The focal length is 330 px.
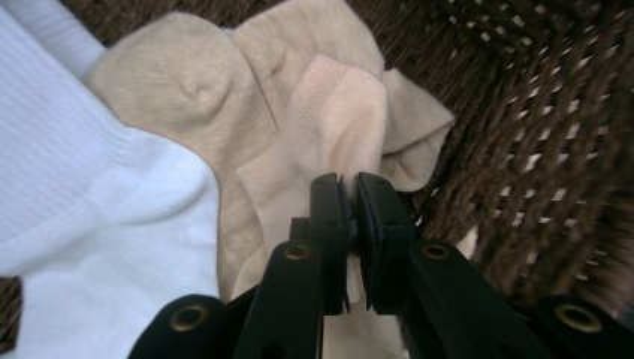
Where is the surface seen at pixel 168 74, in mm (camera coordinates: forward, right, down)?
(133, -61, -43)

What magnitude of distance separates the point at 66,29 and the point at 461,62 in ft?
0.688

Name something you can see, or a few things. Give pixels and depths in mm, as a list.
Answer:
- tan sock [172, 83]: 133 mm
- pale peach sock [329, 127]: 129 mm
- white ribbed sock [90, 202]: 131 mm

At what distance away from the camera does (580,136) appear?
0.119 m

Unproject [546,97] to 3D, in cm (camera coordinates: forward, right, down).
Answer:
(14.5, 10.3, -3.7)

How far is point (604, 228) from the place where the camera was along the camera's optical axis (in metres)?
0.092

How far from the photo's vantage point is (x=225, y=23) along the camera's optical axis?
171 mm

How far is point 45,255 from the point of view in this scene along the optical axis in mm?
129

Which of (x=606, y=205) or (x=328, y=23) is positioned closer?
(x=606, y=205)

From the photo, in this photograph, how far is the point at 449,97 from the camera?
19.9 cm

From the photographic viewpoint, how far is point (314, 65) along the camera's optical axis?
0.426 ft

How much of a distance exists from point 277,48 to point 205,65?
35 millimetres

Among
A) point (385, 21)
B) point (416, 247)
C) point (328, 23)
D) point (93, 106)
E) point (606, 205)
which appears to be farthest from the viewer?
point (385, 21)

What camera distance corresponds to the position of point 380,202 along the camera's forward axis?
8.9cm

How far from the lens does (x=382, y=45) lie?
0.192 metres

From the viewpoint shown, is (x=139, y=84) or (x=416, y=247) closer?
(x=416, y=247)

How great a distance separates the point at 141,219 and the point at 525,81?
0.644ft
